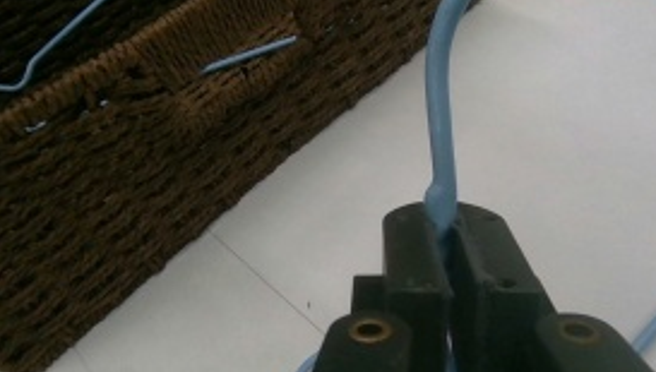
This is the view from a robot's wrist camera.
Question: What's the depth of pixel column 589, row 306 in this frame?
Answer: 20.8 cm

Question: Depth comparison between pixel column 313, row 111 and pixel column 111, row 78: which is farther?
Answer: pixel column 313, row 111

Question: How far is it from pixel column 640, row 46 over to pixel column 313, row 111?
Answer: 19.8 cm

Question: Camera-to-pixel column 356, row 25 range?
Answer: 31.4 cm

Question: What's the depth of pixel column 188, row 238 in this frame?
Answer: 30.3 cm

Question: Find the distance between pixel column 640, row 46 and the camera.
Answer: 29.4 cm

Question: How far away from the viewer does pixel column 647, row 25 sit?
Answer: 30.3 cm

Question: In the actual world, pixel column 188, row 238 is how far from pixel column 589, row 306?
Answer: 21.2 cm

